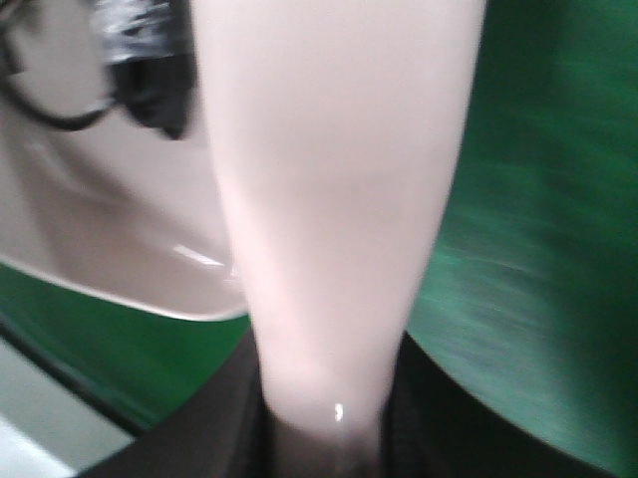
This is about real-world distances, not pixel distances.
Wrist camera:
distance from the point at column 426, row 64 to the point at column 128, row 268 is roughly 17.4 centimeters
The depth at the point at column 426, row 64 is 7.7 centimeters.
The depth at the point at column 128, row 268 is 21.3 centimeters.
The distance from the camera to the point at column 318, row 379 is 8.4 centimeters.
